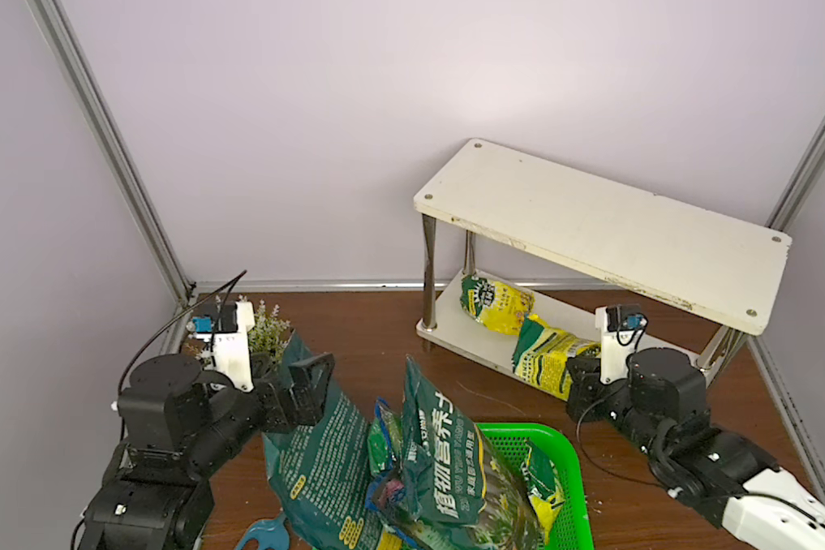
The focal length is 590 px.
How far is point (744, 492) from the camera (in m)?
0.523
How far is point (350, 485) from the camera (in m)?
0.759
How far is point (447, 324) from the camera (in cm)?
108.3
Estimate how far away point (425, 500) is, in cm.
64.1
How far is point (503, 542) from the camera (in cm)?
74.7
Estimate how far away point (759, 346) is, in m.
1.191
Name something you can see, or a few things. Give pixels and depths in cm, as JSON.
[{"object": "colourful flower fertilizer bag", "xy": [386, 448], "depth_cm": 78.2}, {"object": "small green yellow fertilizer packet", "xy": [543, 478], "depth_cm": 84.9}, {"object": "green yellow large fertilizer bag", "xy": [455, 475], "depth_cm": 72.6}, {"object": "dark green soil bag", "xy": [322, 470], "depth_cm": 72.6}, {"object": "teal garden fork yellow handle", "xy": [262, 534], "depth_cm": 89.0}]
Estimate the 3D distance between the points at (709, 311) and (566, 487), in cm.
32.0
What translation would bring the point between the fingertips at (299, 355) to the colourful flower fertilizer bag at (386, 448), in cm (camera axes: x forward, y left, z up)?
9.3, -9.5, -12.6
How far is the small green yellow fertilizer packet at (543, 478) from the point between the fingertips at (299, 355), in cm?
39.9
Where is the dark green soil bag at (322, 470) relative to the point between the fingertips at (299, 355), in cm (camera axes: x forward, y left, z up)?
3.7, -2.0, -14.2
